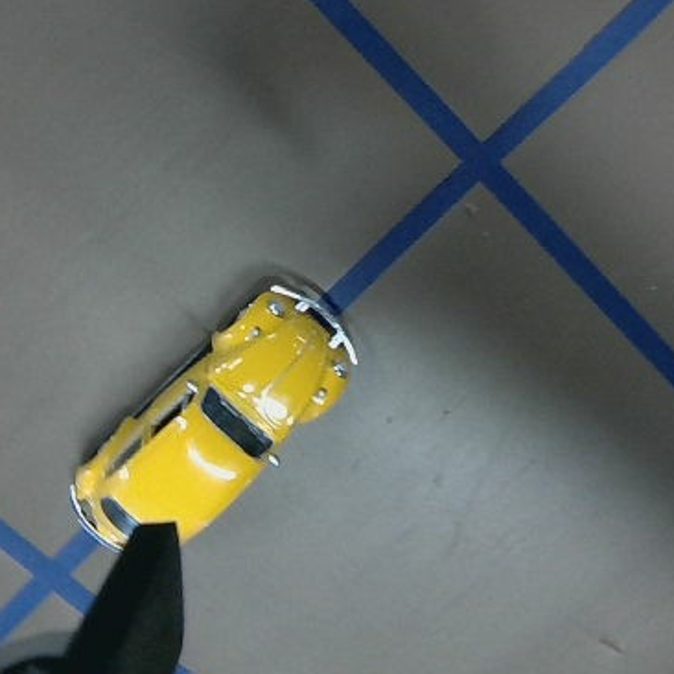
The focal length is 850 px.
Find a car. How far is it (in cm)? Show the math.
Position in the image: (188, 452)
Opposite edges: (97, 539), (334, 313)
Size in the image = √((334 - 97)² + (539 - 313)²) = 327 px
Physical size ≈ 12.4 cm
Depth = focal length × physical size / size in the image = 850 × 12.4 / 327 = 32.2 cm
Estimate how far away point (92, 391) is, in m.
0.331
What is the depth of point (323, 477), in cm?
34.5
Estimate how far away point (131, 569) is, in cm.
12.8
